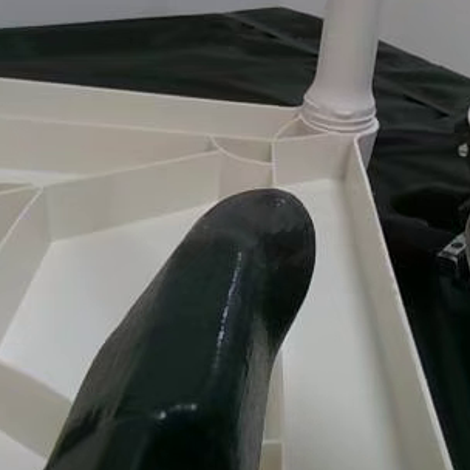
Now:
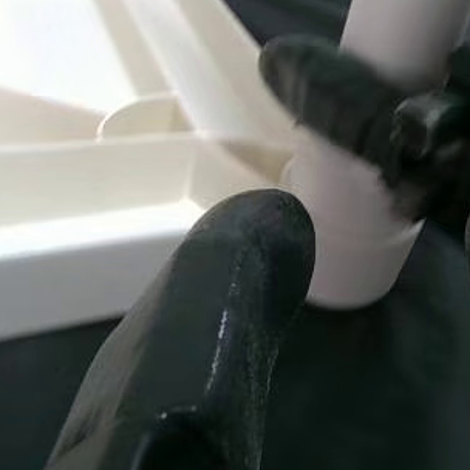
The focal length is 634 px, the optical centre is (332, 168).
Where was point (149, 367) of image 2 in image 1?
on the gripper
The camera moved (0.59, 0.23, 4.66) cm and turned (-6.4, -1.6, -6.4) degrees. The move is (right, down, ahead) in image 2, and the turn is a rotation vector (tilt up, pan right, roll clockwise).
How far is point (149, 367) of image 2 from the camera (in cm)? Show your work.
Same point in image 1: it moves with the camera, so can't triangulate
Depth by eye: about 5.8 cm
